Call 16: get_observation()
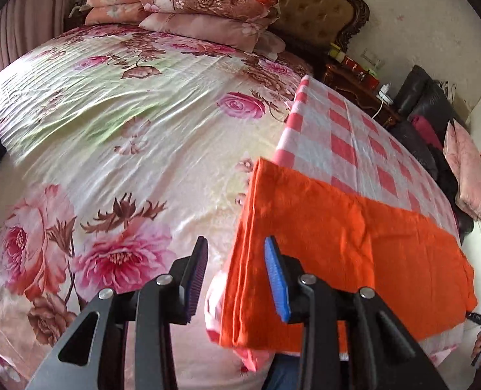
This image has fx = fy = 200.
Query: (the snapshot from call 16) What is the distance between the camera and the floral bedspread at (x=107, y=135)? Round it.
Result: 33 centimeters or so.
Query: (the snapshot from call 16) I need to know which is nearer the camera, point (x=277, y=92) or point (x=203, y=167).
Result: It's point (x=203, y=167).
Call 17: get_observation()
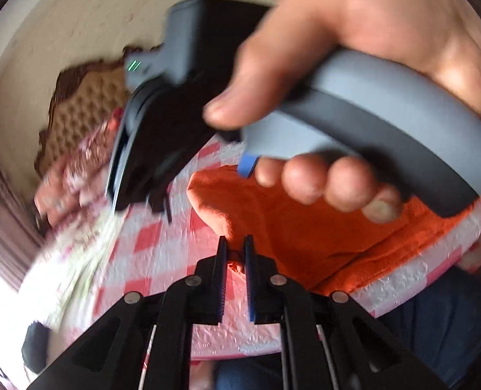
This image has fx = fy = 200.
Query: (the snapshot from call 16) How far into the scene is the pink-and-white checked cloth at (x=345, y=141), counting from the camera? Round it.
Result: Around 32 centimeters.
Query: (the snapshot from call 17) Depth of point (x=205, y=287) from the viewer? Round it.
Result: Looks like 8 centimeters.
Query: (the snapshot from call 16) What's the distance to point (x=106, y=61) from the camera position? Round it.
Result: Roughly 48 centimeters.
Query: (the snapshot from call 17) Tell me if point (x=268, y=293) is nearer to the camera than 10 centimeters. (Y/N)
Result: Y
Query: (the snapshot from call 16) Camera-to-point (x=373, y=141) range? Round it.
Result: The depth is 38 centimeters.
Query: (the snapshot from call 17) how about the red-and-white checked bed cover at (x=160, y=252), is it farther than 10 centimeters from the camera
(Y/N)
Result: Y
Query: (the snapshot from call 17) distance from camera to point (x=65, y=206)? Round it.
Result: 117 centimeters, roughly.
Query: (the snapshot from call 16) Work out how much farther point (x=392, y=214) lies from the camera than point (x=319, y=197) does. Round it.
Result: About 3 centimeters.
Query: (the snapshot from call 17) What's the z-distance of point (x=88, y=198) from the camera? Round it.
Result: Looks like 109 centimeters.
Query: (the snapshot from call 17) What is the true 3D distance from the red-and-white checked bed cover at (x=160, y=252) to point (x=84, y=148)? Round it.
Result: I get 116 centimeters.
